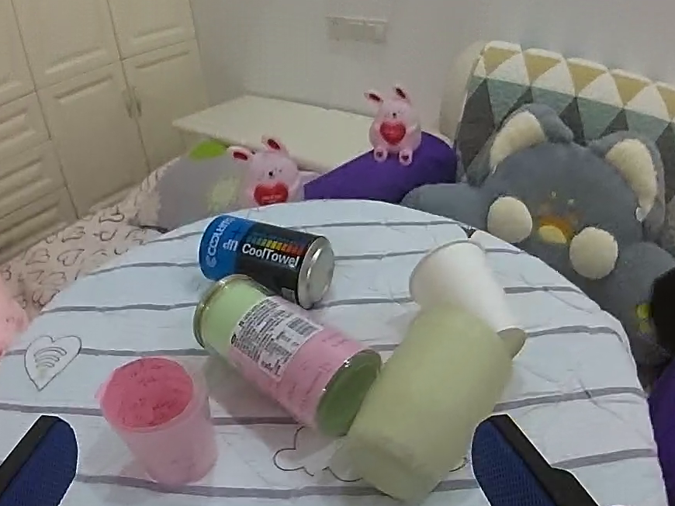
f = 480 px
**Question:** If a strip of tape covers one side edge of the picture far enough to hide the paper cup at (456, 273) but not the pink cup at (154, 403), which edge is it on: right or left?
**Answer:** right

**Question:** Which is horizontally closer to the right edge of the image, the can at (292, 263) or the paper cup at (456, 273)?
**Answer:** the paper cup

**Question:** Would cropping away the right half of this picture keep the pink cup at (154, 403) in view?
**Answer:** yes

